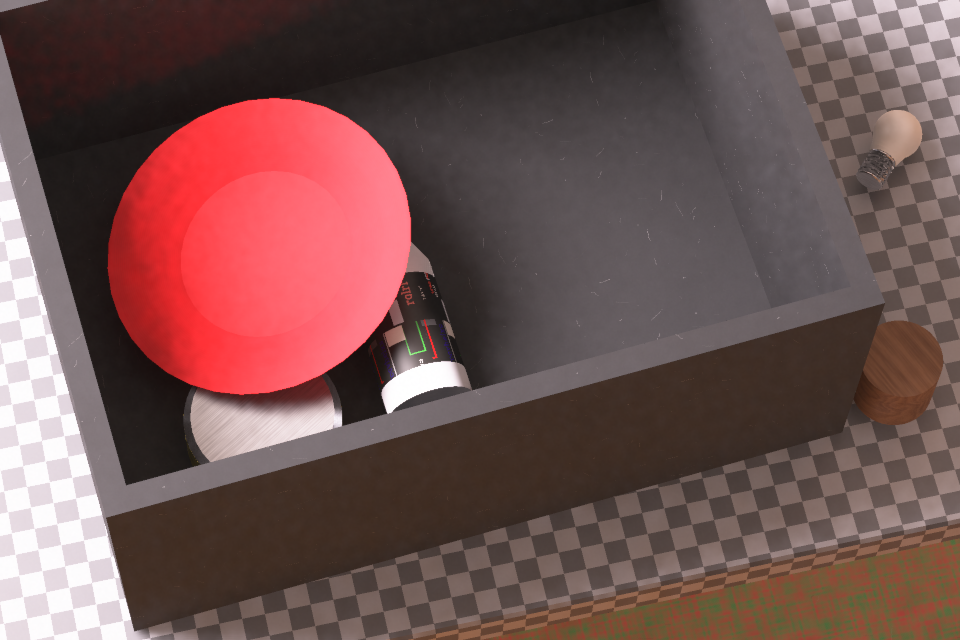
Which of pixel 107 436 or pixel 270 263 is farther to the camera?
pixel 270 263

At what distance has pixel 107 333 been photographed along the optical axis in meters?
1.725

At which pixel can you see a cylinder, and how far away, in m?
(899, 373), 1.685 m

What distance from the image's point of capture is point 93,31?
5.453 feet

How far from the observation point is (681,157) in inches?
70.00

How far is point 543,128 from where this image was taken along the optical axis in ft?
5.853

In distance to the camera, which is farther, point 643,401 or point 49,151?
point 49,151

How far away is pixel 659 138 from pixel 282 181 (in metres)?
0.224

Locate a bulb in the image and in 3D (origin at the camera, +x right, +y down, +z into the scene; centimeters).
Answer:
(889, 147), at (23.1, -9.7, 176.1)

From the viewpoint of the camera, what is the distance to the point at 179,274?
1.707 meters

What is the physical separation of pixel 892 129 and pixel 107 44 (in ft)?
1.453

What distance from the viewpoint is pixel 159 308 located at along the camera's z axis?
169.6cm

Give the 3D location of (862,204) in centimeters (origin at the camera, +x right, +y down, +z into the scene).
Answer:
(21.7, -6.6, 177.1)

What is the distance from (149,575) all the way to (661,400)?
0.275 metres

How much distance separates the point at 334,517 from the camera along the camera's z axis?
1595 mm

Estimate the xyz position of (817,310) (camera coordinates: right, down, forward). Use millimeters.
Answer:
(168, -5, 1556)

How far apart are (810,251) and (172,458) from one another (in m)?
0.364

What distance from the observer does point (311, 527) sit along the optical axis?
1.598 meters
